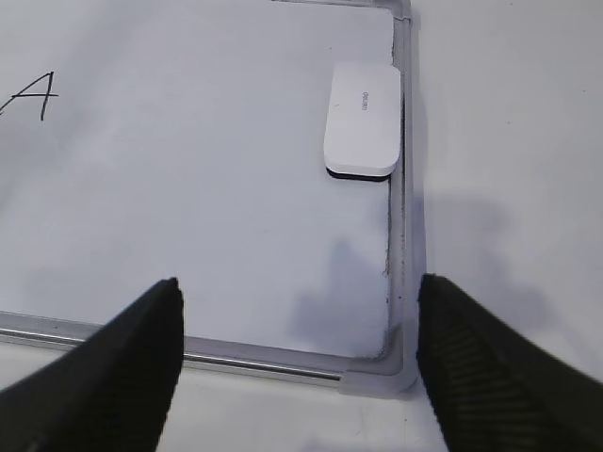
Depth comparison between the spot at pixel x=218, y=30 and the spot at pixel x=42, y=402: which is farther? spot at pixel x=218, y=30
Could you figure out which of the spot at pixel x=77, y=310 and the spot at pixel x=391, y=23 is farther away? spot at pixel x=391, y=23
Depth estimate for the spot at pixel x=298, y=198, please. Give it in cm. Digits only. 37.9
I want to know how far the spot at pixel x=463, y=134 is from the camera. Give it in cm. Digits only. 42.5
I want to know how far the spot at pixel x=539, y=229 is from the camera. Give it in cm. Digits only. 36.4
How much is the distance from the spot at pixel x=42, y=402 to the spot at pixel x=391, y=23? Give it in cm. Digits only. 52.7
